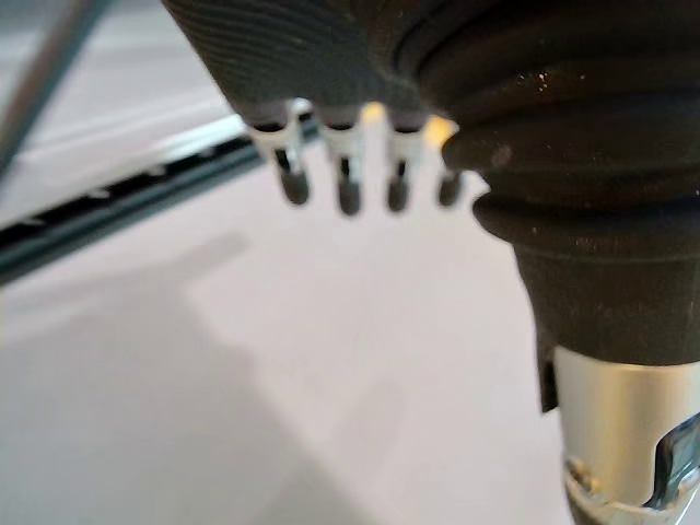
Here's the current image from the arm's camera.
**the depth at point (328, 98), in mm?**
104 mm

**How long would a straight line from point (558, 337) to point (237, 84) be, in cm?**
11.0 cm

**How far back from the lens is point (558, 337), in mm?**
66 mm

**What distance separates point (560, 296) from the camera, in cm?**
6.3 cm

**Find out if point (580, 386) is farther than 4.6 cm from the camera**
yes

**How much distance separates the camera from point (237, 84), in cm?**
10.2 cm

